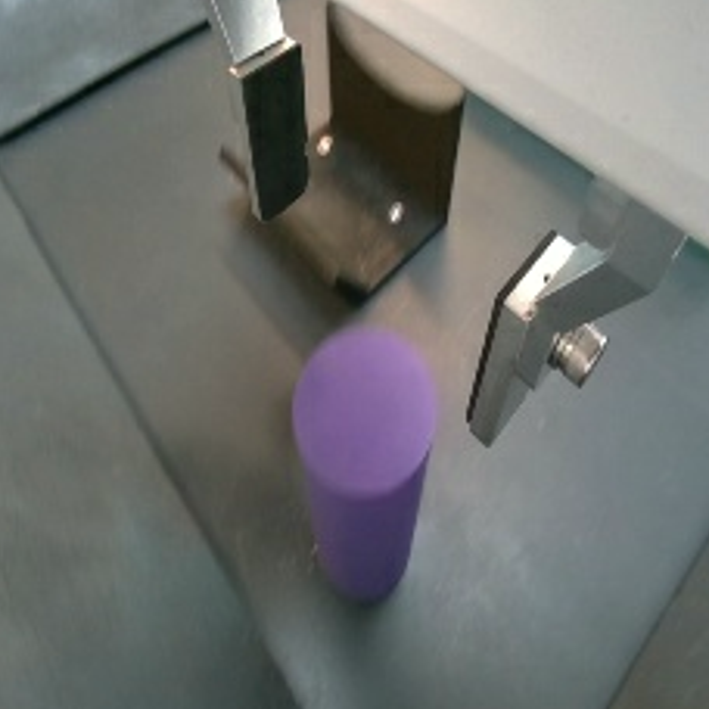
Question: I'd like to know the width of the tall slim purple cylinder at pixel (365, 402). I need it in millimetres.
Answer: about 39 millimetres

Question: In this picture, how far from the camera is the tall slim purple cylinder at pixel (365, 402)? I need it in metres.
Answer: about 0.168 metres

